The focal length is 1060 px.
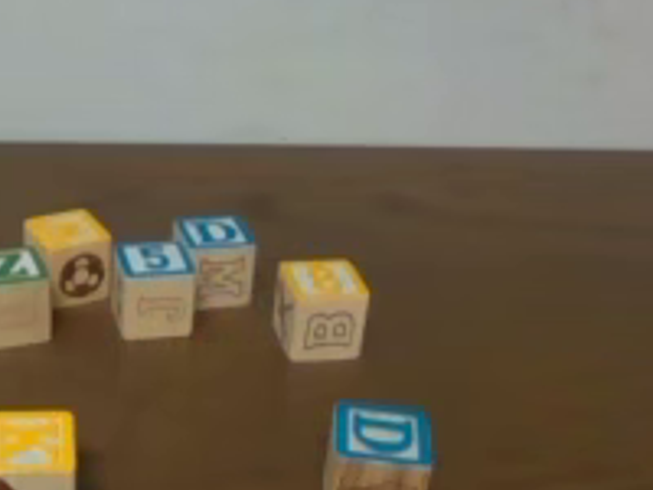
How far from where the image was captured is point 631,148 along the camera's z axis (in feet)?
2.294

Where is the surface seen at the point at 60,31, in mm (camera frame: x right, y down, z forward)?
(-149, -120, 583)

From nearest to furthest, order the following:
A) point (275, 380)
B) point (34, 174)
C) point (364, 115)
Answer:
point (275, 380), point (34, 174), point (364, 115)

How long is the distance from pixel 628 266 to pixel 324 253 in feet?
0.488

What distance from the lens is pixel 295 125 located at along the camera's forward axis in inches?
25.27

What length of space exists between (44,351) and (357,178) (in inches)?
9.63

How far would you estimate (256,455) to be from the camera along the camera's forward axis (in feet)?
1.267

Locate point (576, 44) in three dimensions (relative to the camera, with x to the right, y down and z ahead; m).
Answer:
(0.137, -0.114, 0.658)

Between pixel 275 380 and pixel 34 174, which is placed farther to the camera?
pixel 34 174

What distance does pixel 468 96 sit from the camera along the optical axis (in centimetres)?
65.8

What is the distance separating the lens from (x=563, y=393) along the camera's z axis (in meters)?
0.453

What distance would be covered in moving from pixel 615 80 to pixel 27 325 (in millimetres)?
402

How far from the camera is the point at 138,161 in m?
0.604

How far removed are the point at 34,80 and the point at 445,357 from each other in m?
0.287

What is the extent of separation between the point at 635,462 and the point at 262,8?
1.044ft

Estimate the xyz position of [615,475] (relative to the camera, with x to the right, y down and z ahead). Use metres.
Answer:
(0.102, 0.084, 0.412)

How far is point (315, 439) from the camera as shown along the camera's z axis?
0.400 metres

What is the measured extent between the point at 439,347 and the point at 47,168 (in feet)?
0.807

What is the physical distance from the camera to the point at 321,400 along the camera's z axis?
0.424 meters

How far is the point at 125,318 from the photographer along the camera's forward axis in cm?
43.5

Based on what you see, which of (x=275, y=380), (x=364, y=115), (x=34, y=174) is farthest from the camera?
(x=364, y=115)

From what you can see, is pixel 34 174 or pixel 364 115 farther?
pixel 364 115
